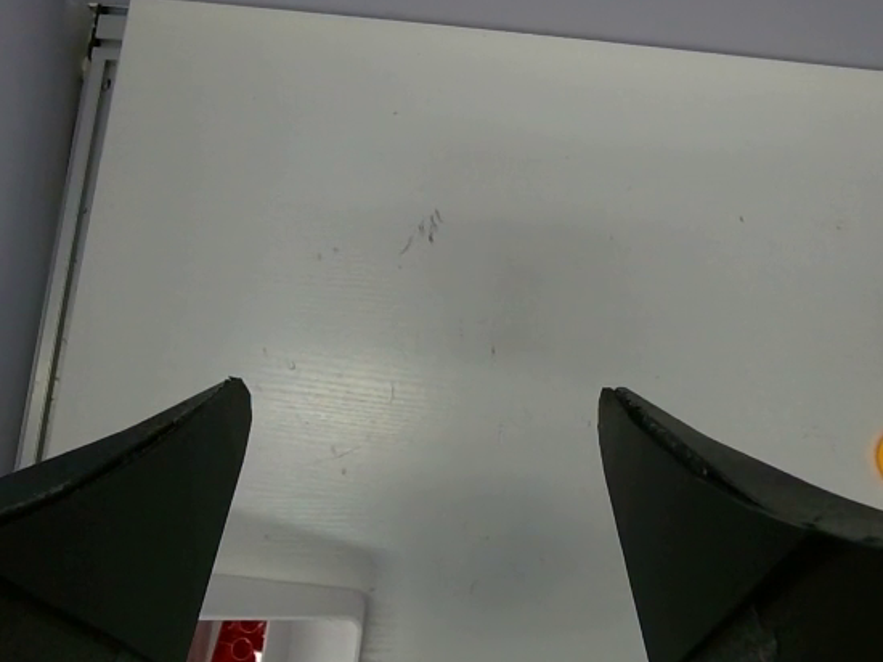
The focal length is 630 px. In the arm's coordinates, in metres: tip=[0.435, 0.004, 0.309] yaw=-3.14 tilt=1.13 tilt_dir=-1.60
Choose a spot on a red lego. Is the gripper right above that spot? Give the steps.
Red lego: pixel (233, 656)
Where the gripper would land: (408, 451)
Offset right in the image ≈ -0.099 m
Offset up in the image ≈ -0.122 m
Image right, in the arm's axes = (cos(yaw), sin(yaw)) = (cos(-3.14), sin(-3.14)) = (-1.000, -0.002)
Image up, in the arm's axes = (-sin(yaw), cos(yaw)) = (0.002, -1.000)
Move = offset right · image right + offset up · image up = -0.099 · (-1.000, -0.002) + (-0.122) · (0.002, -1.000) = (0.099, 0.122) m
New position = tip + move = (0.435, 0.004) + (0.099, 0.122) = (0.534, 0.126) m
Distance to move = √(0.099² + 0.122²) = 0.157 m
Lined up (within 0.02 m)? 0.157 ≥ 0.02, so no
